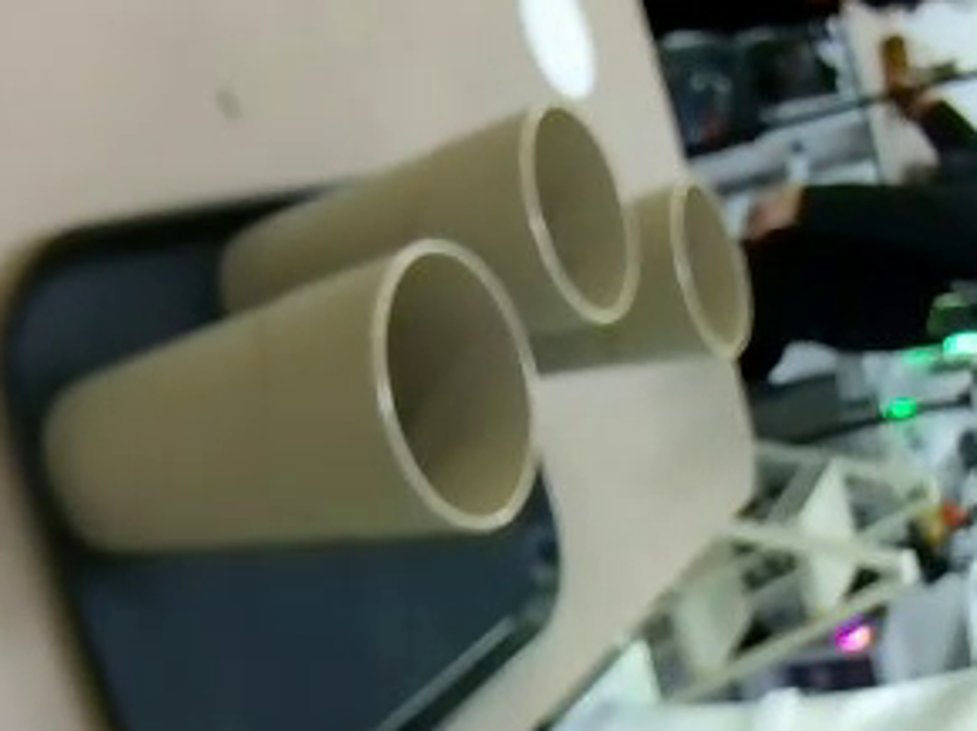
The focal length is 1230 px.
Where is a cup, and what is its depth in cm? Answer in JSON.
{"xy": [355, 409], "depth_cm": 33.1}
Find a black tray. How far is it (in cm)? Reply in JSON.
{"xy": [264, 682], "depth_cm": 49.7}
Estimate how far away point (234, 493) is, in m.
0.37
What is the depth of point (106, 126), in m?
0.47
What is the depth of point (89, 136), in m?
0.46
